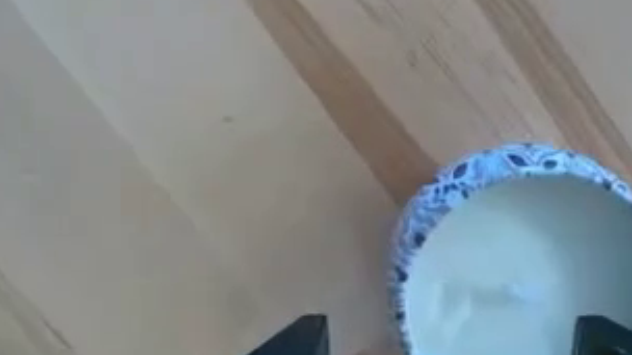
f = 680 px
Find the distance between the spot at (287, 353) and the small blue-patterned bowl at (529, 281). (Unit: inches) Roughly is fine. I get 3in.
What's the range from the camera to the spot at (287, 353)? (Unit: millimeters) 88mm, roughly.
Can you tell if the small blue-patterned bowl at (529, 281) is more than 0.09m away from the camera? yes
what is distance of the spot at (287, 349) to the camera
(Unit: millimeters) 90mm or so.
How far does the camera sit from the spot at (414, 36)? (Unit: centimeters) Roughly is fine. That's 16cm.
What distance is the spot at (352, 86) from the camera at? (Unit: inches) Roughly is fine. The depth is 6in.
